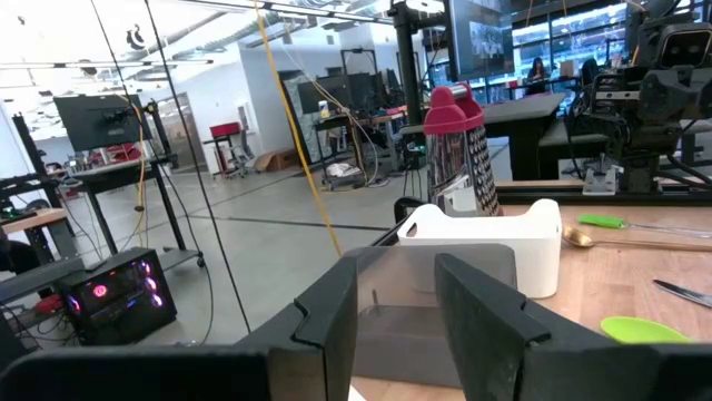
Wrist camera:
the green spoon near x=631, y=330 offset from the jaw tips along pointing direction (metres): 0.180
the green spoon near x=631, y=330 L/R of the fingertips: right
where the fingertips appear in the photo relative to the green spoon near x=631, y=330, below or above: above
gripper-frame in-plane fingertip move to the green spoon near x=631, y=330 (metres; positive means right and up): 0.246, -0.171
